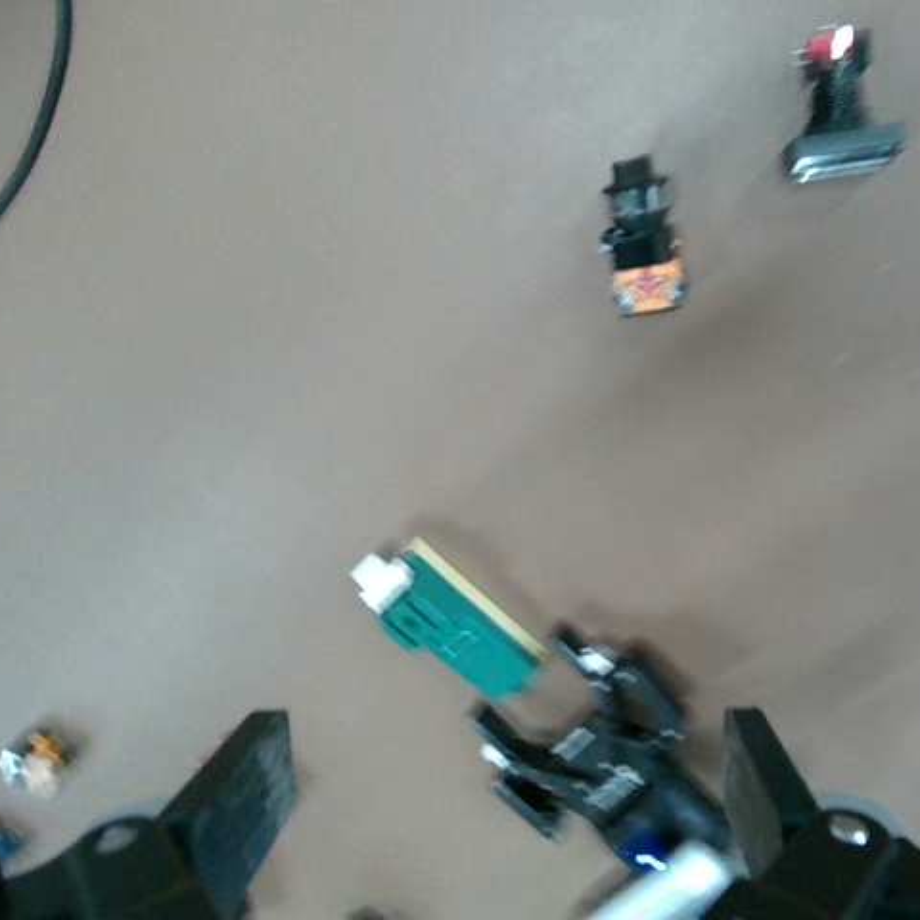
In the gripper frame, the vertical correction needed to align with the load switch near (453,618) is 7.5cm down.
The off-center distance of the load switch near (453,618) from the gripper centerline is 5.2cm to the left.
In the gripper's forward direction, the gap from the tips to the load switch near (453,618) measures 30.3cm.
